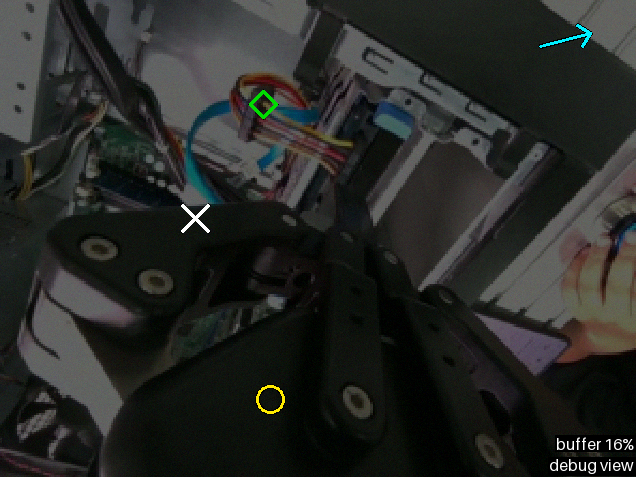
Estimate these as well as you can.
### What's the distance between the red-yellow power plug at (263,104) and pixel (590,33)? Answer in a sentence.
The 3D distance between the red-yellow power plug at (263,104) and pixel (590,33) comes to 27.9 cm.

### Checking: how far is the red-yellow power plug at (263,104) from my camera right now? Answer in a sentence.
From the lens, the red-yellow power plug at (263,104) is about 17.2 cm away.

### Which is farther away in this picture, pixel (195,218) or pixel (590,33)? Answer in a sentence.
Comparing pixel (195,218) with pixel (590,33), the object at greater depth is pixel (590,33).

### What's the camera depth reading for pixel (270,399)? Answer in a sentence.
The distance from the camera to pixel (270,399) comes out to 6.8 cm.

